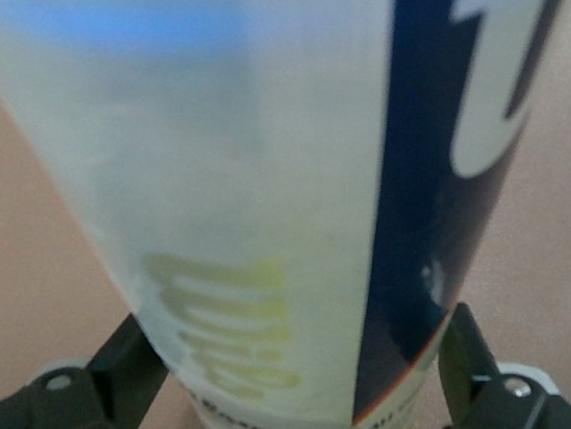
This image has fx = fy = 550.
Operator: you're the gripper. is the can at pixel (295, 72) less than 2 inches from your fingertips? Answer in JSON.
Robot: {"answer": false}
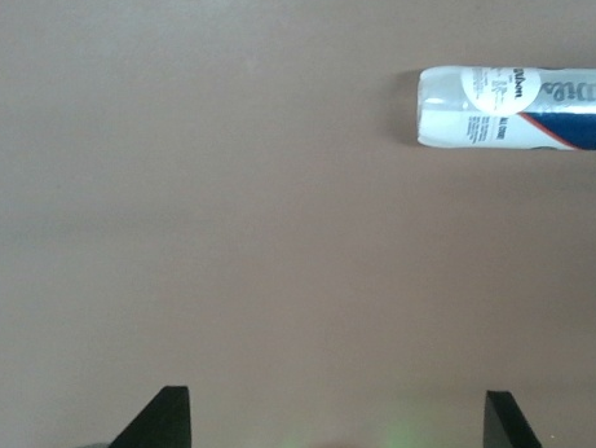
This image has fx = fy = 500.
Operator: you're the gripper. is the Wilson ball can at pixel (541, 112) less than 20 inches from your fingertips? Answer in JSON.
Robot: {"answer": true}
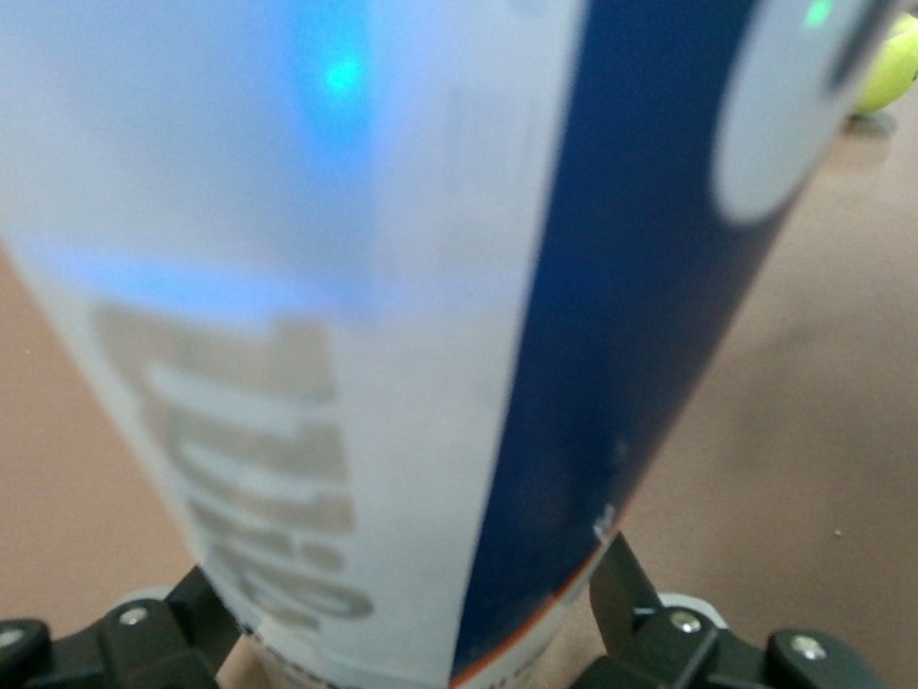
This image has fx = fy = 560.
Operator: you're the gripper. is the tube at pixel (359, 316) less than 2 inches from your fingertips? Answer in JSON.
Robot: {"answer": false}
